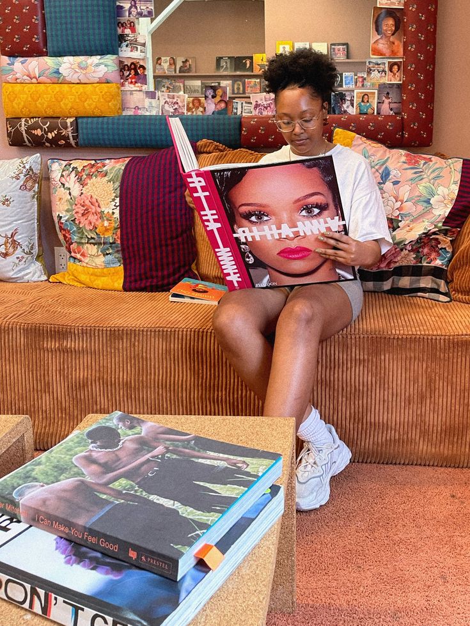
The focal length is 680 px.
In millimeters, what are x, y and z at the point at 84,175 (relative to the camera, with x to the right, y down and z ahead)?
(-523, -478, 2355)

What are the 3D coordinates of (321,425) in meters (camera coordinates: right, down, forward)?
(0.22, 0.28, 1.71)

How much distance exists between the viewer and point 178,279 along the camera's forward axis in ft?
7.47

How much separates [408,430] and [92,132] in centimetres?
159

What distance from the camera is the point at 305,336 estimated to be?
5.16 ft

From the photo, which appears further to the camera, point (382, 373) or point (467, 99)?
point (467, 99)

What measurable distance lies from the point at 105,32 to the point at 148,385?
4.55ft

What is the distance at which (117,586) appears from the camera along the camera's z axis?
71 cm

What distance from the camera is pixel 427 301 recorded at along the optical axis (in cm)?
202

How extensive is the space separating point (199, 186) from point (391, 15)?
48.6 inches

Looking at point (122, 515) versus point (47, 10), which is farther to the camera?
point (47, 10)

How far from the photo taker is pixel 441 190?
6.70ft

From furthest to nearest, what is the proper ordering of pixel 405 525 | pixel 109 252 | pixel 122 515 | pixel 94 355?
pixel 109 252
pixel 94 355
pixel 405 525
pixel 122 515

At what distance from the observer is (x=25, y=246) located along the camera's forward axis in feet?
7.89

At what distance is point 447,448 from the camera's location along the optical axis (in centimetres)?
182

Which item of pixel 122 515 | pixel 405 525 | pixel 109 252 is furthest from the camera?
pixel 109 252

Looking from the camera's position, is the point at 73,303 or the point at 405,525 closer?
the point at 405,525

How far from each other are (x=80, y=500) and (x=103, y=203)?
5.32 ft

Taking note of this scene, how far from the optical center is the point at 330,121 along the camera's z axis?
2.41 meters

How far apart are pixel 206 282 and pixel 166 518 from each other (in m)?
1.51

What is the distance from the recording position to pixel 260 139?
2.47 m

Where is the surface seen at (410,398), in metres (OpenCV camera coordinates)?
(0.47, 0.23, 1.80)

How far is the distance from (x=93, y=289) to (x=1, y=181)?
0.51 meters
